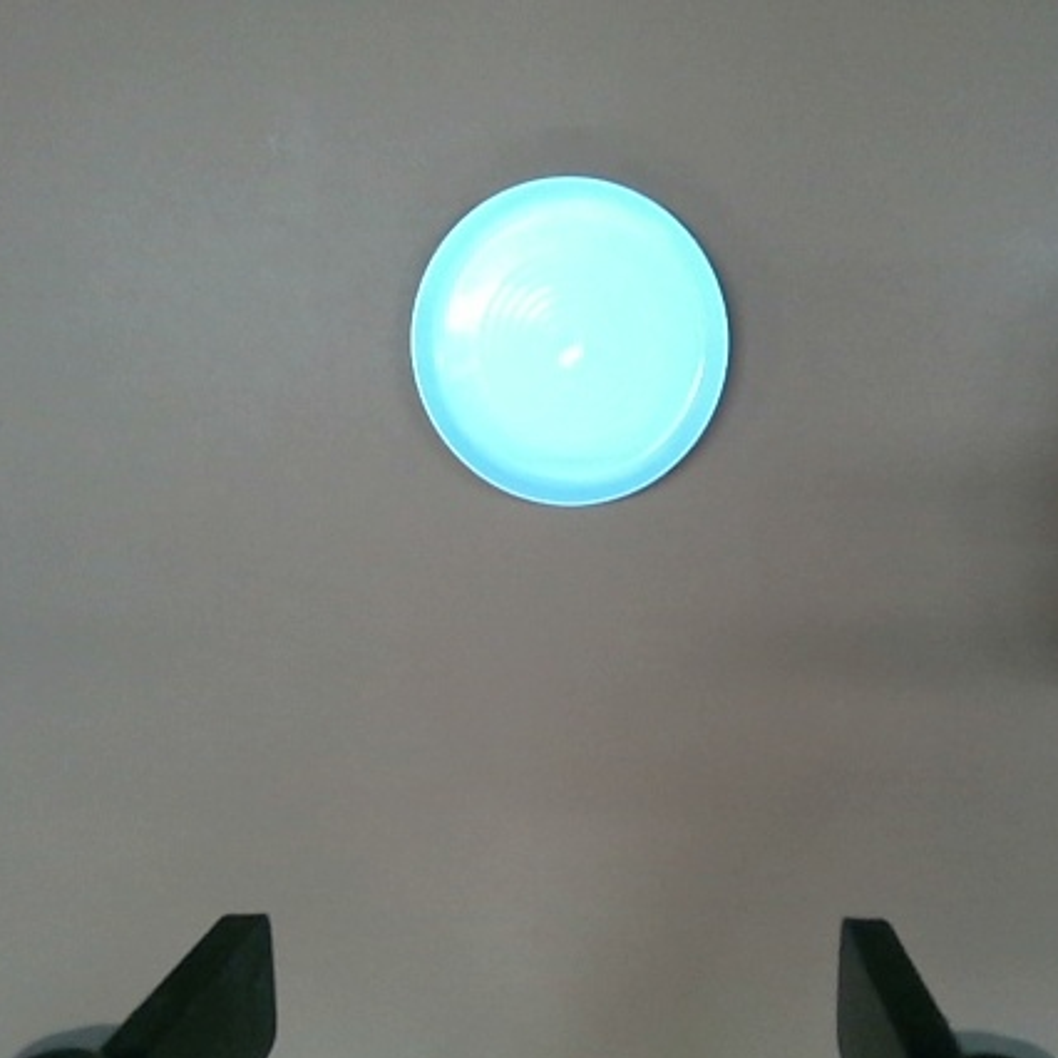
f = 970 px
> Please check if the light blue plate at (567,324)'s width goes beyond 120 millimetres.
Yes.
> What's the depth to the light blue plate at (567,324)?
56.6 centimetres.
